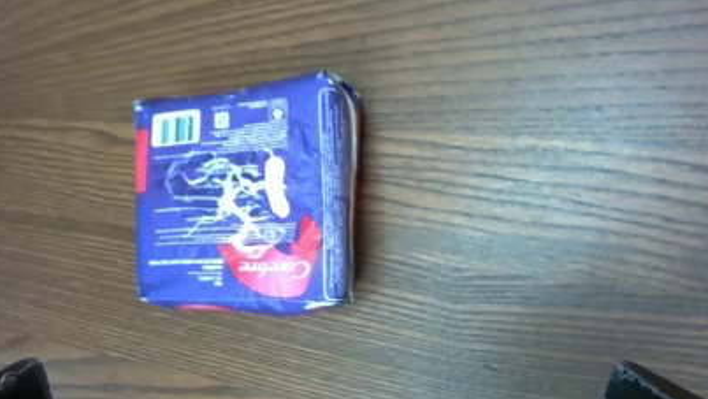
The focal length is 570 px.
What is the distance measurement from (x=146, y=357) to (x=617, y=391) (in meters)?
0.35

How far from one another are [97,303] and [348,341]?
19.2 cm

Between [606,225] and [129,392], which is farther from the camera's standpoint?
[129,392]

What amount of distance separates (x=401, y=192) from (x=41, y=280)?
28.6 centimetres

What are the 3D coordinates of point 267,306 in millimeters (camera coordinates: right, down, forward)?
(-44, 55, 292)

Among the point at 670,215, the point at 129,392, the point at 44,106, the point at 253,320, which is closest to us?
the point at 670,215

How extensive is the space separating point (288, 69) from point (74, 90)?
182mm

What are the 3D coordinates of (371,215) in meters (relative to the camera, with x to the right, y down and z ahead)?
(0.010, 0.009, 0.334)

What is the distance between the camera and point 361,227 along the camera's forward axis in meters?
0.34

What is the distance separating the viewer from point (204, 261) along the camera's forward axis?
0.30 meters

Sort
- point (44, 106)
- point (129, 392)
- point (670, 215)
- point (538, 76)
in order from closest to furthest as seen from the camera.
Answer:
point (670, 215)
point (538, 76)
point (129, 392)
point (44, 106)

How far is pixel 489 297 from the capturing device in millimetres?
310

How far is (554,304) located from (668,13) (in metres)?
0.16

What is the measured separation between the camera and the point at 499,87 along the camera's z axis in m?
0.32

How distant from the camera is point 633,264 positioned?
288 millimetres

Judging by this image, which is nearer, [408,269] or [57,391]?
[408,269]

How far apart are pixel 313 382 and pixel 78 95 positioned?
10.82 inches

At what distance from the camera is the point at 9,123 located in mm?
442

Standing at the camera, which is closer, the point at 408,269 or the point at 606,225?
the point at 606,225

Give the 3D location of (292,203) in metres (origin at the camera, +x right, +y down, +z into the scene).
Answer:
(-0.031, 0.002, 0.288)

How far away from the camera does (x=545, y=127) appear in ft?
1.00

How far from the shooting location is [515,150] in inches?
12.20

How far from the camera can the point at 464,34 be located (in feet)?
1.06
